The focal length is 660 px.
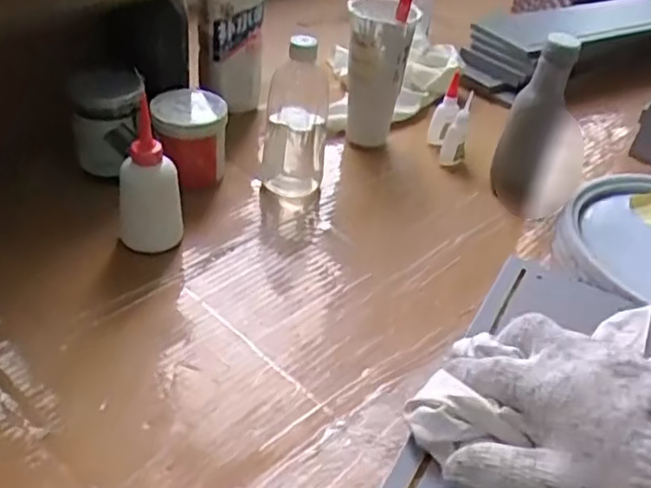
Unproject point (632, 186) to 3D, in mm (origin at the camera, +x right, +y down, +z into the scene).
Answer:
(408, -77, 881)

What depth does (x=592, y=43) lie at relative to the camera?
3.619 ft

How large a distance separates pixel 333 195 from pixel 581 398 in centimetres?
56.5

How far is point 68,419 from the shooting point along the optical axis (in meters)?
0.521

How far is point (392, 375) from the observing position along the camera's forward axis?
23.70 inches

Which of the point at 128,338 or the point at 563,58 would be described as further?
the point at 563,58

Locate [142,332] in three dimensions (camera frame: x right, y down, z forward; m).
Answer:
(-0.172, 0.083, 0.620)

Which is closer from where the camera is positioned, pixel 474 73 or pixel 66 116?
pixel 66 116

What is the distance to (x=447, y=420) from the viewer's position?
1.210ft

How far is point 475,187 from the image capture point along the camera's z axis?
2.990ft

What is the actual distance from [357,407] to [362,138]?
22.31 inches

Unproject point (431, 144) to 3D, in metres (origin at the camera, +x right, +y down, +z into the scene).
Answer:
(0.161, -0.151, 1.007)

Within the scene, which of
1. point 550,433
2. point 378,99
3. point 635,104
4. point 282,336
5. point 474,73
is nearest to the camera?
point 550,433

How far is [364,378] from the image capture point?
58.8 cm

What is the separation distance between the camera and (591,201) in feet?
2.766

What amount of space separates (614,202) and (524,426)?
57.7 centimetres

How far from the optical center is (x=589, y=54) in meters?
1.140

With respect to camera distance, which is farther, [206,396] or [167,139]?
[167,139]

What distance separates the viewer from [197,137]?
74.8 centimetres

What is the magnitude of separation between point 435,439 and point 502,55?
0.945m

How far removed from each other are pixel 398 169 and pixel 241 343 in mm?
436

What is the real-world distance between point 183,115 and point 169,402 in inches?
13.69

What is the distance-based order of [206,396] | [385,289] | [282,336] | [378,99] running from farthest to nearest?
[378,99], [385,289], [282,336], [206,396]
